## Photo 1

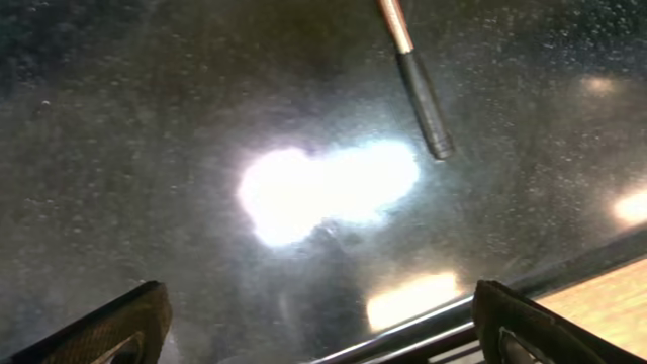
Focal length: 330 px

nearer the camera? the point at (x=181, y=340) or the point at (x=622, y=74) the point at (x=622, y=74)
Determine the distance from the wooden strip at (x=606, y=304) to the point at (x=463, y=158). 192 millimeters
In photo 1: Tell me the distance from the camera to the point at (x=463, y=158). 254 millimeters
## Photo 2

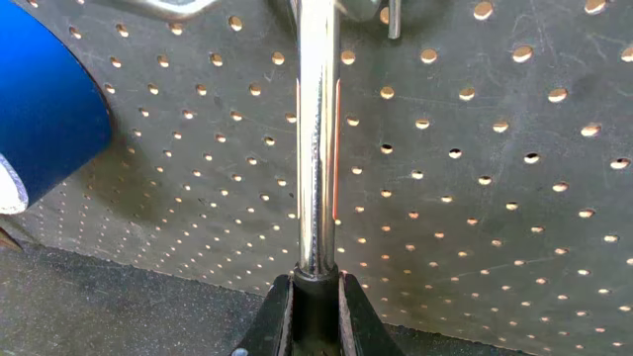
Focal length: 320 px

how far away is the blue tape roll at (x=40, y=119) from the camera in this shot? 137 millimeters
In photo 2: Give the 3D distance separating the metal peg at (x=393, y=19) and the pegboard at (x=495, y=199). 89 millimeters
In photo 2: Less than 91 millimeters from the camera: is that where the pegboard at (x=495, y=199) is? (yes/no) no
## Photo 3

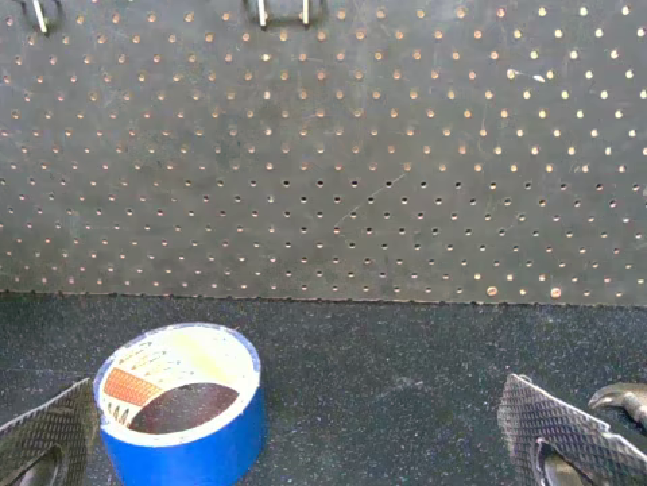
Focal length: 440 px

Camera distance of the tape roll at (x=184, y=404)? 282 millimeters
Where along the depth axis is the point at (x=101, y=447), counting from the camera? 254 millimeters
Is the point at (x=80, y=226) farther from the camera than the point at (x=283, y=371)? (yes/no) yes
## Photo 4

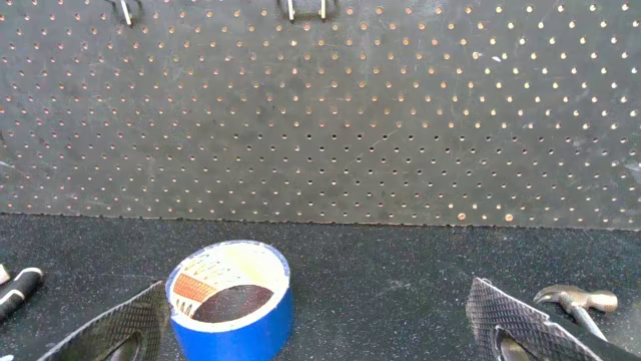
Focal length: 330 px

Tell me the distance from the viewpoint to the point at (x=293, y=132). 340 millimeters
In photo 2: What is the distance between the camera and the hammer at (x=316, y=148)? 74 millimeters
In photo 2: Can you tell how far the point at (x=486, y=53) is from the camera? 100 millimeters
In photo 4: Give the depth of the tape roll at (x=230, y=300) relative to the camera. 288 millimeters
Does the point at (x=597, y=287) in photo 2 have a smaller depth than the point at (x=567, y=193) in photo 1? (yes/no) yes
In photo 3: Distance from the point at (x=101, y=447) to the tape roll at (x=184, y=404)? 53 millimeters
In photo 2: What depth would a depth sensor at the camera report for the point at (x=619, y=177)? 117 millimeters
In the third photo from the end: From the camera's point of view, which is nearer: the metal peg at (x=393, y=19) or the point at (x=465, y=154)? the metal peg at (x=393, y=19)
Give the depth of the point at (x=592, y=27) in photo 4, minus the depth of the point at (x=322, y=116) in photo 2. 211 millimeters
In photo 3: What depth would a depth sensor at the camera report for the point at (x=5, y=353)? 321 millimeters
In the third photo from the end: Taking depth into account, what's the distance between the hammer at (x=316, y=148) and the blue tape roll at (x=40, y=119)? 134 millimeters
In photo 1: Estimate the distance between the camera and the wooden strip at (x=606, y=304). 289 millimeters
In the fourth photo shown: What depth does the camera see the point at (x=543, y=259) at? 324 millimeters
